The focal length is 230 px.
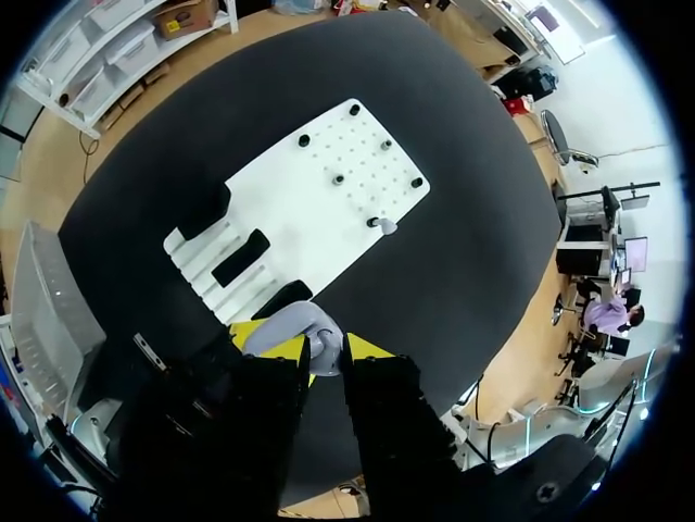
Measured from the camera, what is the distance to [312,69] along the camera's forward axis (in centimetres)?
24.2

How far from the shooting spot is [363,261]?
0.258 metres

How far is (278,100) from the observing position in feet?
0.772

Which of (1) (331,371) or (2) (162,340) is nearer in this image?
(1) (331,371)

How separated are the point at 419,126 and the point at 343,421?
1.396 ft

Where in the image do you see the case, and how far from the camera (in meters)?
(288, 322), 0.102 meters

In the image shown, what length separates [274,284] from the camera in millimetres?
233

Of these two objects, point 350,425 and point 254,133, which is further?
point 350,425

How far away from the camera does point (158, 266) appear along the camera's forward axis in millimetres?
210

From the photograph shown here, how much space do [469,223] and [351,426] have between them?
33.9 centimetres

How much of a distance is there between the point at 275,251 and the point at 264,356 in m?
0.157

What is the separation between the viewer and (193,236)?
19.5cm

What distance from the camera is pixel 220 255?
22.0cm

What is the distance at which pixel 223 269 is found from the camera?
0.198m

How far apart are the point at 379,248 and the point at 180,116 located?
31.0 cm

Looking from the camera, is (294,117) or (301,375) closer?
(301,375)

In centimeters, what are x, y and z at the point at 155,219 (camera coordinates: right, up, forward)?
(-21.0, 4.1, 20.9)

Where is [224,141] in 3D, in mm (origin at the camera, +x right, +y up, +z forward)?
(-129, 131, 225)
